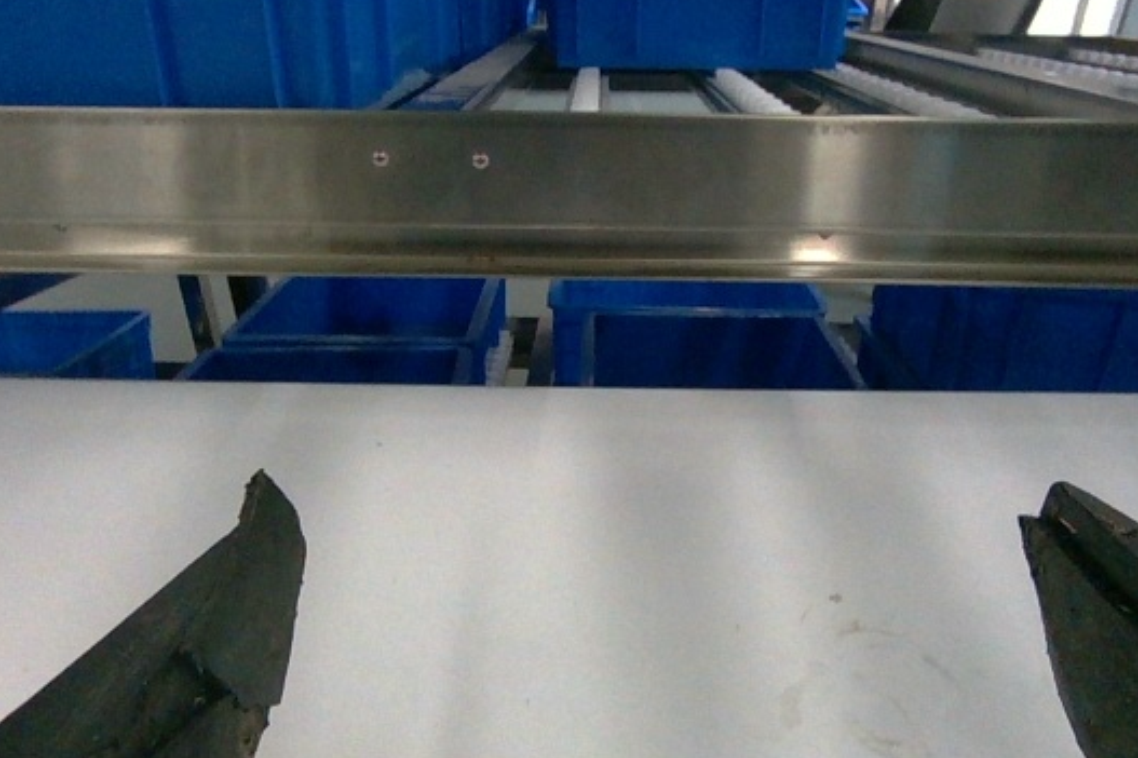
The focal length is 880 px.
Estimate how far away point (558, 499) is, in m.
0.49
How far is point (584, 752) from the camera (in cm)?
35.7
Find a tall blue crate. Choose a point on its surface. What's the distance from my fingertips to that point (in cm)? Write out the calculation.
Where the fingertips would meet: pixel (673, 531), depth: about 10.0 cm
Tall blue crate: pixel (625, 333), depth: about 125.3 cm
Ahead = object depth - fingertip depth = 125.3 - 10.0 = 115.3 cm
Right of the fingertips: about 3.1 cm
Down from the fingertips: about -2.3 cm
Straight-line distance = sqrt(ahead^2 + right^2 + down^2) = sqrt(115.3^2 + 3.1^2 + (-2.3)^2) = 115.4 cm
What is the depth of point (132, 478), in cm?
50.2
